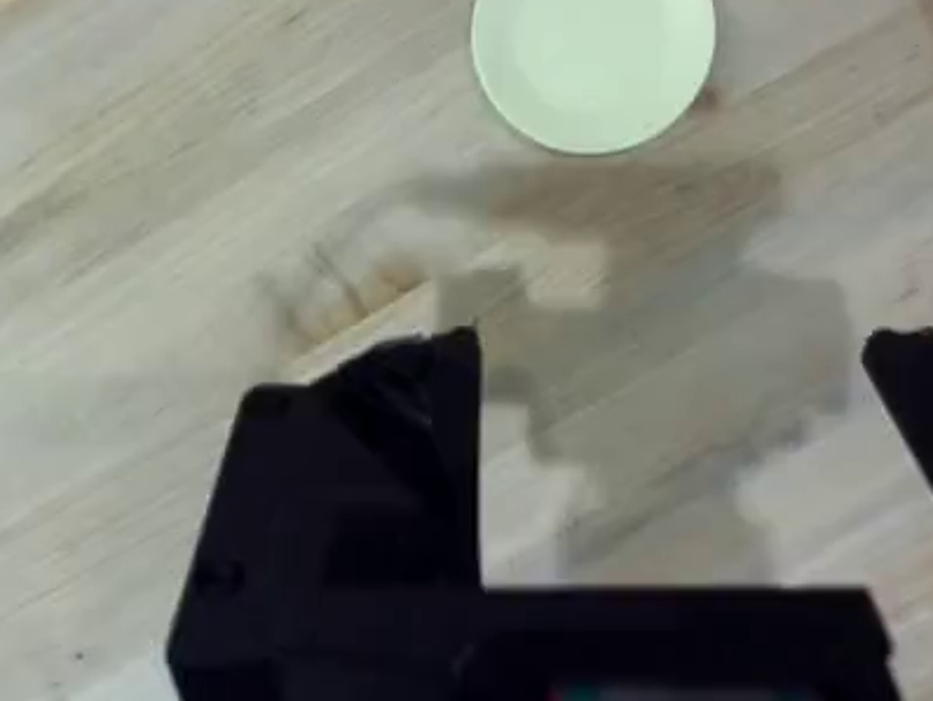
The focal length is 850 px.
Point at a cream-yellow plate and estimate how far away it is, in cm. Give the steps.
Pixel: (594, 19)
Opposite edges: (472, 32), (713, 32)
Apparent span = 713 - 472 = 241 px
Physical span: about 11.4 cm
Distance from the camera = focal length * physical span / apparent span = 850 * 11.4 / 241 = 40.2 cm
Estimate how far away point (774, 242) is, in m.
0.408
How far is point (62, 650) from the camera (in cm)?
43.5
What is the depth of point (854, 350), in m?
0.407
